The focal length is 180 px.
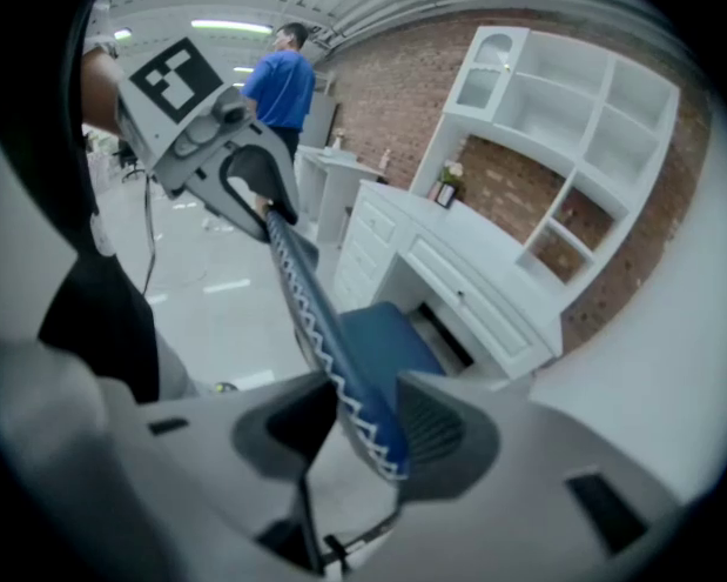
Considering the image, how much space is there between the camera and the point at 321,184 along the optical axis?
1.406m

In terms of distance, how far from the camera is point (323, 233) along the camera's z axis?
1.578 metres

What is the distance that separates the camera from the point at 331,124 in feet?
6.406

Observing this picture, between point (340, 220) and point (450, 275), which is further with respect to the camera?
point (340, 220)

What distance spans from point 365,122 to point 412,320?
213.3 centimetres

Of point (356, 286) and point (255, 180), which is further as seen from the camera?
point (356, 286)

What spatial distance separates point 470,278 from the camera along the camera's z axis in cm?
47.2

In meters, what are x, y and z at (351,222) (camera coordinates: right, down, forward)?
(-0.066, -0.376, 0.925)

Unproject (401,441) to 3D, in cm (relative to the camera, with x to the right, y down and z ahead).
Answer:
(1.9, 7.9, 7.4)

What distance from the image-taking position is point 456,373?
1.074 metres

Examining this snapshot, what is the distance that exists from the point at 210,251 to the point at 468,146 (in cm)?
199.7

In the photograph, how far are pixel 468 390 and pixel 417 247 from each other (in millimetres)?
601

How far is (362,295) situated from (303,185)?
66.41 inches

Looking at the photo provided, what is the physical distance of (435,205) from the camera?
96.2cm

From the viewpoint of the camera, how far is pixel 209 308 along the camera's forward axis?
82.7 centimetres

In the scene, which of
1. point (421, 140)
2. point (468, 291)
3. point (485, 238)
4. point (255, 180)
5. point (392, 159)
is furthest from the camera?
point (392, 159)

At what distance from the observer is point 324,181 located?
1.363m

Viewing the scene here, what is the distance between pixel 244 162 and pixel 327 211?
1.395m

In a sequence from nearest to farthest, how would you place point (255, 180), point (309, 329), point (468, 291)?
1. point (309, 329)
2. point (255, 180)
3. point (468, 291)

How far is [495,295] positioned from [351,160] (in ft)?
6.605

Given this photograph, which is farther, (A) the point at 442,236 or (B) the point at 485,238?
(B) the point at 485,238

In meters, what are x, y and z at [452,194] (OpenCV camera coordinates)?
(0.559, -0.605, 0.942)

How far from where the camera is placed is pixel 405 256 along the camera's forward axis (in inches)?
26.05
